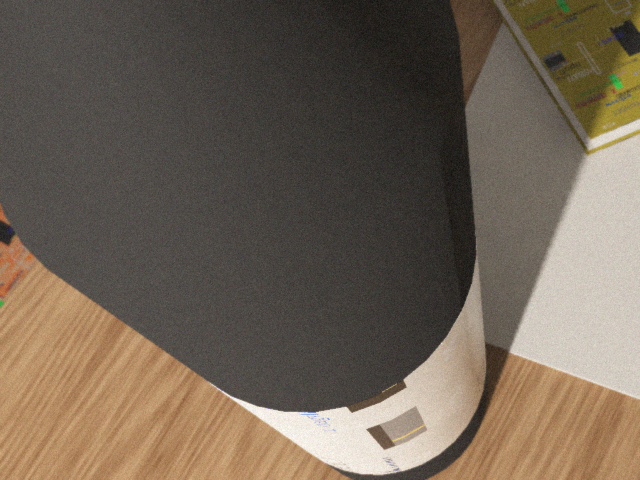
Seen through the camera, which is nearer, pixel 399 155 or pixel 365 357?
pixel 399 155

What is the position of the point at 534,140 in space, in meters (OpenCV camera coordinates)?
(0.106, -0.049, 0.378)

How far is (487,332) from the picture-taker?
34.3cm

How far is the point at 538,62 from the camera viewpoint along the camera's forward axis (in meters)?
0.386

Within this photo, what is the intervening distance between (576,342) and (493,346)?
0.036 metres

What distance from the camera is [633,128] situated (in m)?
0.364

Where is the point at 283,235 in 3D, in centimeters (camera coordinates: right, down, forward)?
(-0.5, -0.1, 11.2)

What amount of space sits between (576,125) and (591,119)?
0.041 ft

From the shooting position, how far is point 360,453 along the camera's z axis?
244 millimetres

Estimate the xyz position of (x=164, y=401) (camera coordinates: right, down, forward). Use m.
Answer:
(-0.075, 0.078, 0.367)

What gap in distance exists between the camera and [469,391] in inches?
10.13

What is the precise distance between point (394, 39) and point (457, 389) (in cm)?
14.8

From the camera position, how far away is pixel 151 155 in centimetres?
10.2

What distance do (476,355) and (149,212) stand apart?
0.523ft

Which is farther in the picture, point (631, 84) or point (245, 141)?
point (631, 84)

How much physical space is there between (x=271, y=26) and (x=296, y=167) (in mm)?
20

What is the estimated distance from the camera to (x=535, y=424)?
32.6cm

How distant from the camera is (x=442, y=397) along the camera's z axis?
225mm

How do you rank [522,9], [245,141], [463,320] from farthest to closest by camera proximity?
[522,9] → [463,320] → [245,141]

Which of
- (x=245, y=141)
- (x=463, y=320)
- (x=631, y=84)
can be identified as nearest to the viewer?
(x=245, y=141)

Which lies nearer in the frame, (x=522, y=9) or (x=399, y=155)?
(x=399, y=155)

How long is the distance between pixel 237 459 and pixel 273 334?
9.14 inches

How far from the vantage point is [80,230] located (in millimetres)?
115
